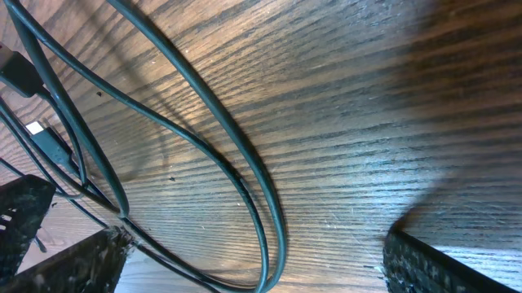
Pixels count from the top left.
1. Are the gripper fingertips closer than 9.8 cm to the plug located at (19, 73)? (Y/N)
N
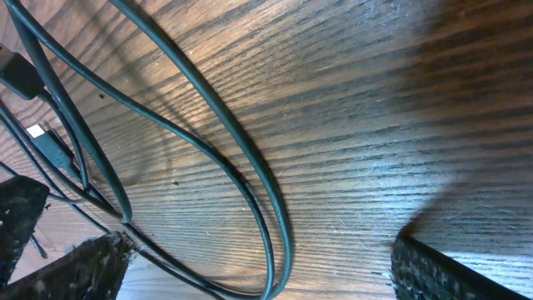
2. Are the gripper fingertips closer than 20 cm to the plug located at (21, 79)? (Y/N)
Y
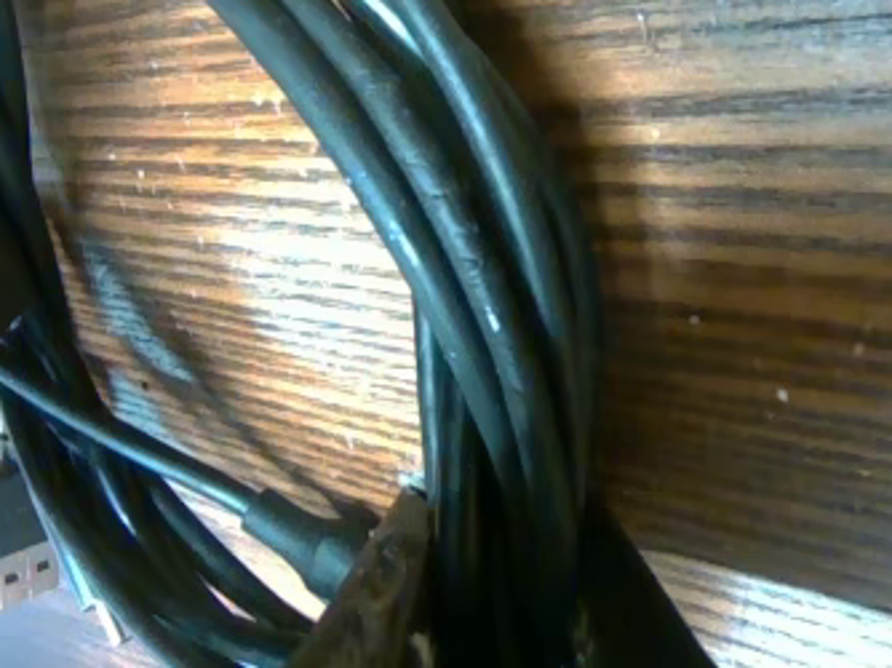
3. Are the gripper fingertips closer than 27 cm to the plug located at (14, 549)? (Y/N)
Y
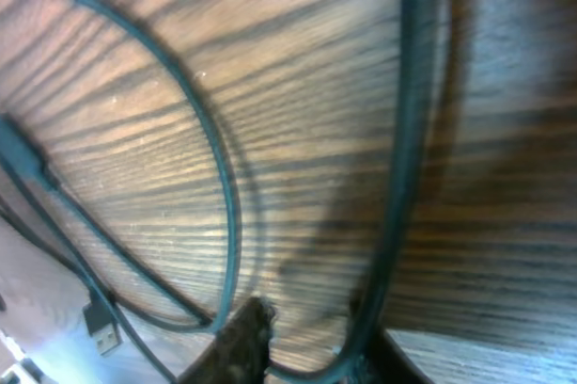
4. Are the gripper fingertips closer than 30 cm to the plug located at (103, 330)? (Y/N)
Y
